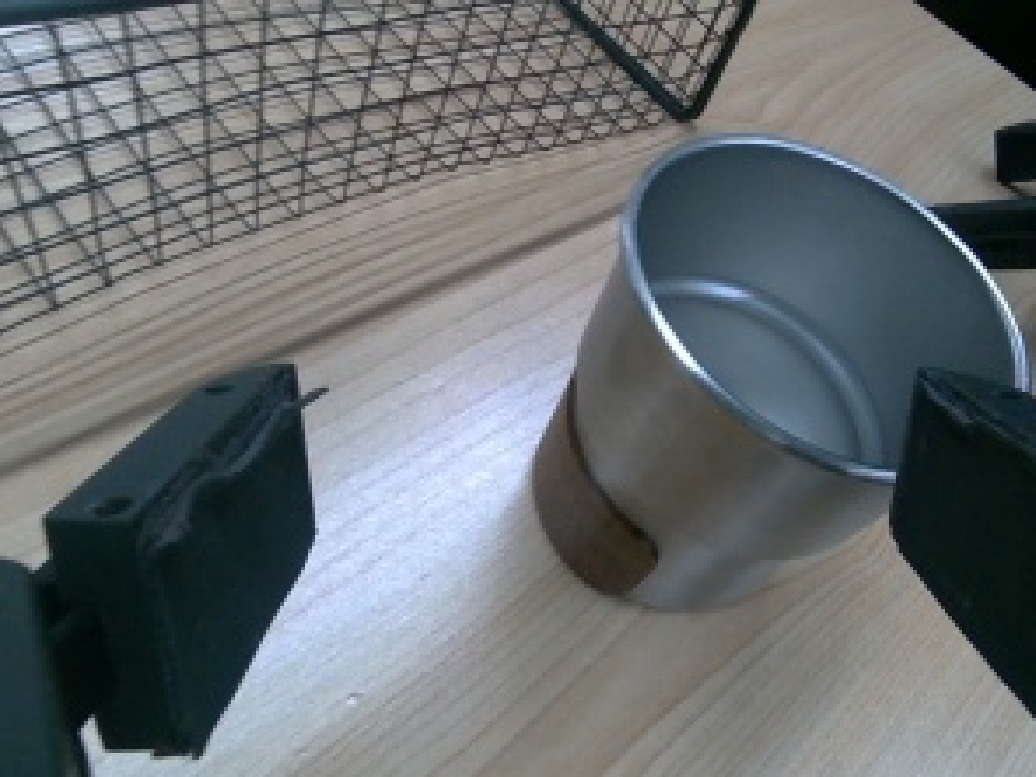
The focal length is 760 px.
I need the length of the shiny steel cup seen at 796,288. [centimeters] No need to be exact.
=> 11 centimeters.
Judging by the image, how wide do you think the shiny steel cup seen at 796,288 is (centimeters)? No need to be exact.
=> 6 centimeters.
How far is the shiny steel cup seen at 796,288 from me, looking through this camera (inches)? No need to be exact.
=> 7 inches.
